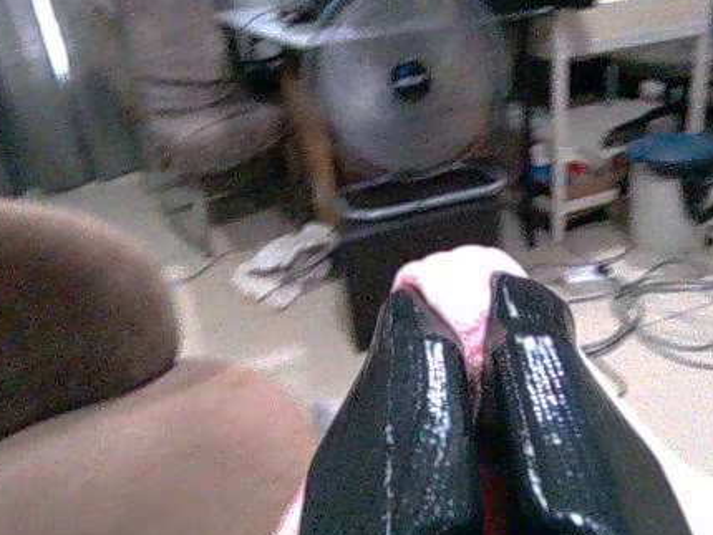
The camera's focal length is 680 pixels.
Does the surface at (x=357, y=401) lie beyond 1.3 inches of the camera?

yes

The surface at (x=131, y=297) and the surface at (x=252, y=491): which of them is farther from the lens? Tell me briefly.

The surface at (x=131, y=297), by depth.

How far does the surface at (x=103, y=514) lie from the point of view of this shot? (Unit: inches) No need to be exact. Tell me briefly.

About 30 inches.

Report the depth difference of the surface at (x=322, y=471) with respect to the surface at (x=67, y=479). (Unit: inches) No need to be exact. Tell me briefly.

-30 inches.

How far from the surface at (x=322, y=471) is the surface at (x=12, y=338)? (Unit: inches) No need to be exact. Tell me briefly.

Somewhere around 38 inches.

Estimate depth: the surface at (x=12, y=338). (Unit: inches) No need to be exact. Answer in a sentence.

I'd say 36 inches.

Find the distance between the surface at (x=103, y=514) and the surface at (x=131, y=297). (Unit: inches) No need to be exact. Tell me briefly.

Approximately 12 inches.

